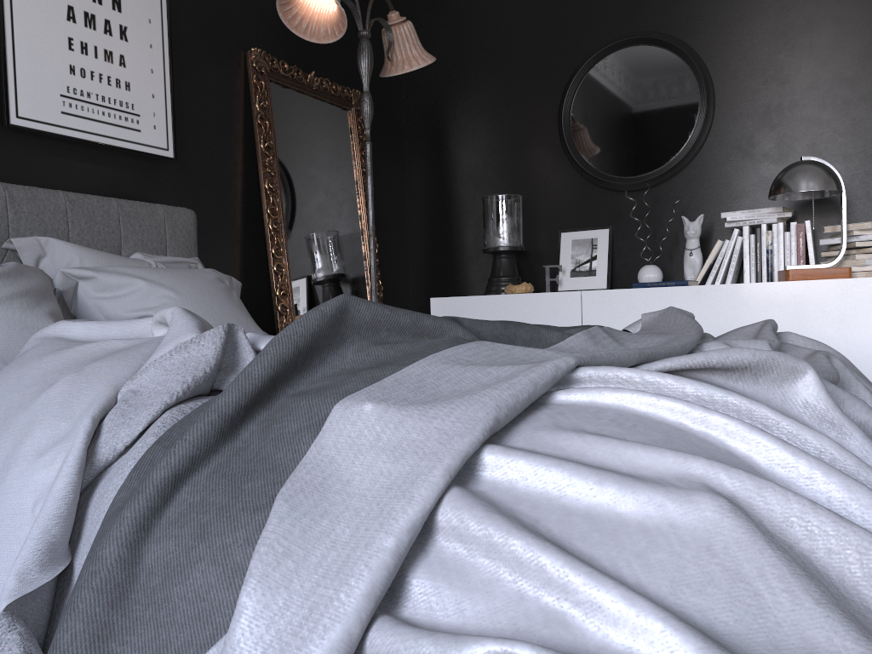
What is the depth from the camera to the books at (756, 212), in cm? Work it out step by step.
Edge pixels: (720, 216), (792, 210)
Physical size parallel to the image plane ≈ 38.1 cm
Apparent size = √((792 - 720)² + (216 - 210)²) = 72 px
Focal length ≈ 760 px
Distance from the camera = focal length × physical size / apparent size = 760 × 38.1 / 72 = 402.2 cm
